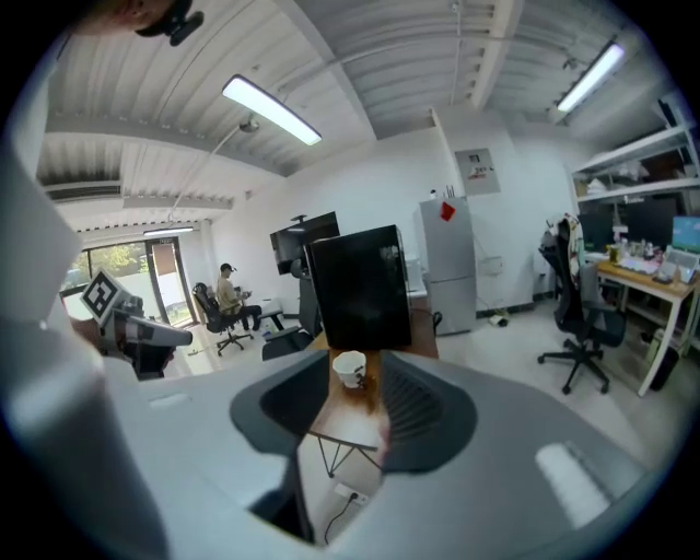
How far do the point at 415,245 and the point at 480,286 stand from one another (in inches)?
38.85

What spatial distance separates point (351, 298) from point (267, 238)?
3.000 meters

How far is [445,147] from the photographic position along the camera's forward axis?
63.76 inches

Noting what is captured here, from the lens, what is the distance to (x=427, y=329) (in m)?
0.709

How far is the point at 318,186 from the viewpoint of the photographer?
2.427m

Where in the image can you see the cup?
(350, 369)

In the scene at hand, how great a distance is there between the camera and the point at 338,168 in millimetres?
2265

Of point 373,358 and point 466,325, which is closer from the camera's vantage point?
point 373,358

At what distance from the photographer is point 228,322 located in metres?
2.260

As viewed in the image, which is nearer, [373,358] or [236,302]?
[373,358]

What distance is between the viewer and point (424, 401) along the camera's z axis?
0.061 m

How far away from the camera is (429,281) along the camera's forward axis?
1631 millimetres

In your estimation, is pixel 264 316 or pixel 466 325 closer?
pixel 264 316

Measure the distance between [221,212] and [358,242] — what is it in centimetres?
467.9

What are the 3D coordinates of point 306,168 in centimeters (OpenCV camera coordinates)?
(-77.1, -179.0, 245.4)

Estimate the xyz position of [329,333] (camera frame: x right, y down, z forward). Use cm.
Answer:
(-10.0, 25.9, 69.9)

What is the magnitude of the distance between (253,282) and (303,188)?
2.328 meters

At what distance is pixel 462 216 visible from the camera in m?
1.407
